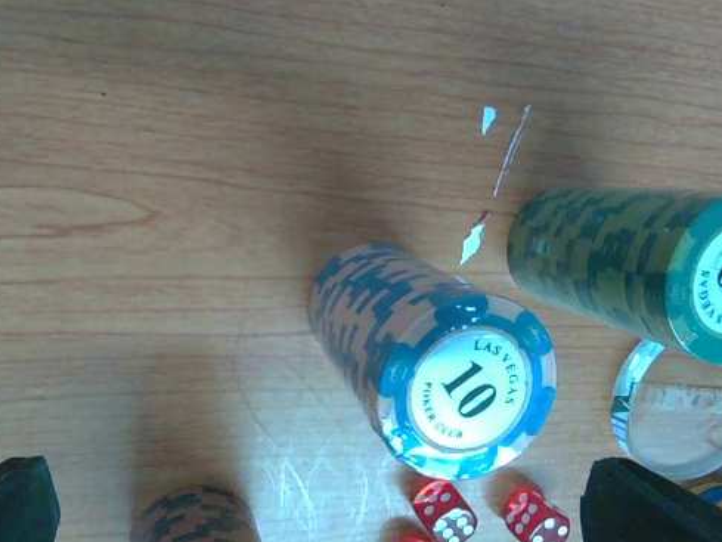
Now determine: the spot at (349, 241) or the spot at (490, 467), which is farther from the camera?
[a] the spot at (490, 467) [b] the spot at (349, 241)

b

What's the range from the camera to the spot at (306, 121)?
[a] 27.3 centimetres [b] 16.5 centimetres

b

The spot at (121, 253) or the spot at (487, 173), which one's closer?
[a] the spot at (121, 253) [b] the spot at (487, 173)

a

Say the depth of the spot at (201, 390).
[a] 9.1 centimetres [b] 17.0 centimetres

b

